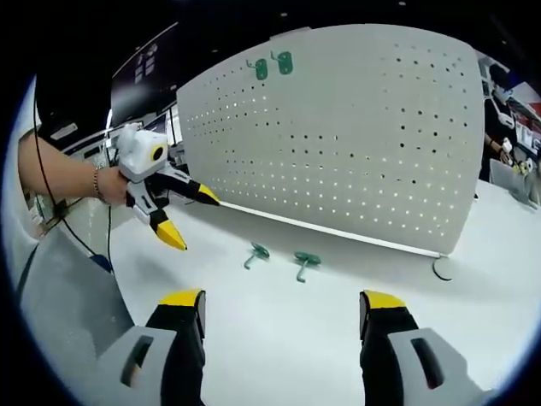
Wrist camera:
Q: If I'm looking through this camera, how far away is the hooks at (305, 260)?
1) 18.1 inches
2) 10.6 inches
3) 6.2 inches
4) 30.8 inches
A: 2) 10.6 inches
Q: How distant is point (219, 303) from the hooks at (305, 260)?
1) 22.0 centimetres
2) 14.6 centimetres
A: 2) 14.6 centimetres
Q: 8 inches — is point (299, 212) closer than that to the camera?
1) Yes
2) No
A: 2) No
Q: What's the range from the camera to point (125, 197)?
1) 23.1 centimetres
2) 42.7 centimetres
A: 1) 23.1 centimetres
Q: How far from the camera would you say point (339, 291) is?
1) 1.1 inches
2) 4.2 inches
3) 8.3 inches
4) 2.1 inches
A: 3) 8.3 inches
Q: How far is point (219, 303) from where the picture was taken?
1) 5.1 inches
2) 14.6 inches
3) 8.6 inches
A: 3) 8.6 inches
